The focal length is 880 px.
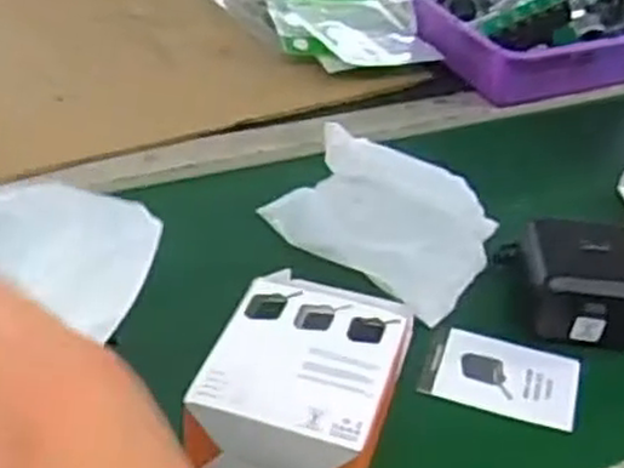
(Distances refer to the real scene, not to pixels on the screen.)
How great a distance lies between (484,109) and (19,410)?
71.7 cm

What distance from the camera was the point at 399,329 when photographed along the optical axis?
516mm

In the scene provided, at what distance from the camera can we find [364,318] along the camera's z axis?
522 millimetres

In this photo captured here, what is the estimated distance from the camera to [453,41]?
92.3 centimetres

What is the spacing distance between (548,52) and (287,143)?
28.1 cm

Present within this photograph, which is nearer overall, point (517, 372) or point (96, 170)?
point (517, 372)

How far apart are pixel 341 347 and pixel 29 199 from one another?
0.625ft

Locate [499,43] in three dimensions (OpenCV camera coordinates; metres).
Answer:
(0.184, -0.186, 0.880)

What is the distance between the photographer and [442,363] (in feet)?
1.96

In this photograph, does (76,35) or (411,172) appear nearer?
(411,172)

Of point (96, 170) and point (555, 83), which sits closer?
point (96, 170)

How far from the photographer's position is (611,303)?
0.59 metres

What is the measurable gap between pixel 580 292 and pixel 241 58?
0.49m

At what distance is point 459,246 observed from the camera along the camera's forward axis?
24.93 inches

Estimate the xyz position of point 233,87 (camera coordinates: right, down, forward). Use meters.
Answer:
(-0.084, -0.155, 0.956)

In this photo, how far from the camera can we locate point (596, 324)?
0.60m

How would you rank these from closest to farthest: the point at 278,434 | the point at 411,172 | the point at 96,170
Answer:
the point at 278,434 < the point at 411,172 < the point at 96,170

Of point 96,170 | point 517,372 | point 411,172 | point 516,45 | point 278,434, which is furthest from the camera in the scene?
point 516,45

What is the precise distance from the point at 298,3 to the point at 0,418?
790 mm

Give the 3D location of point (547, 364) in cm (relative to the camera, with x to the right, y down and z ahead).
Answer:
(16.1, 8.9, 59.9)

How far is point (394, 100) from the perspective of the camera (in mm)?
903

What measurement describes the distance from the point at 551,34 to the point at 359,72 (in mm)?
191

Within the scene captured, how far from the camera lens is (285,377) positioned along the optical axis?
478 millimetres
